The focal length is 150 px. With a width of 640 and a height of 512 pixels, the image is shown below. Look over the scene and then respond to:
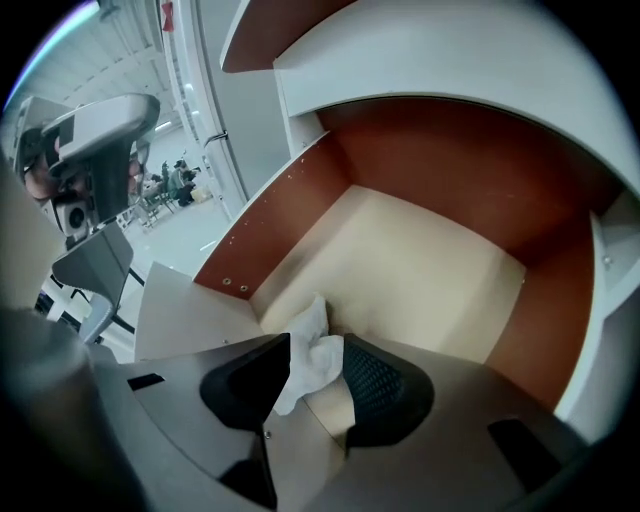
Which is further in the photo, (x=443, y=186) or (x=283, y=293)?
(x=283, y=293)

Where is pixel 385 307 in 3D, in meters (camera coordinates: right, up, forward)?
(0.069, -0.050, 0.145)

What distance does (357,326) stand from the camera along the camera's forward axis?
14.8 cm

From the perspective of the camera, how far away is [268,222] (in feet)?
0.596

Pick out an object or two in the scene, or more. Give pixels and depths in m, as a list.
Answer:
- drawer floor (410, 262): 0.152 m

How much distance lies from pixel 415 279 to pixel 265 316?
0.190 meters

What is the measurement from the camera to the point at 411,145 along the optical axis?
0.121 metres

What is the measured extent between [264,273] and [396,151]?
232 mm

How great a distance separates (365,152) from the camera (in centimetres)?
16.9

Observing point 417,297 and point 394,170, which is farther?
point 394,170

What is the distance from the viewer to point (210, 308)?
147 mm

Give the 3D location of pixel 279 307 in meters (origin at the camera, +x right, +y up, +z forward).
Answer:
(-0.051, -0.064, 0.192)

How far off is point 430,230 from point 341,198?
0.138 m

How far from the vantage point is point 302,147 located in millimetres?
169

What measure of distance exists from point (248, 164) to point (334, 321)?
51.8 centimetres

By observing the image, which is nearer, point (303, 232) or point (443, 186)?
point (443, 186)

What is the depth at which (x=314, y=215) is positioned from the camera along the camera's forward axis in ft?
0.724

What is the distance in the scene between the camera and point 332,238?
0.205m
